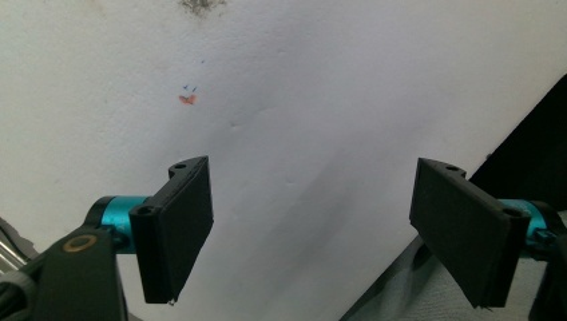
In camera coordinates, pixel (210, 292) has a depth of 0.16 m.
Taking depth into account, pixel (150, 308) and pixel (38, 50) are 0.16 m apart.
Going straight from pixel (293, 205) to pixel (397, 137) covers 0.06 m.
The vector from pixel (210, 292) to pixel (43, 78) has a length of 0.15 m.
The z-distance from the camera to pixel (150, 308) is 0.17 m.
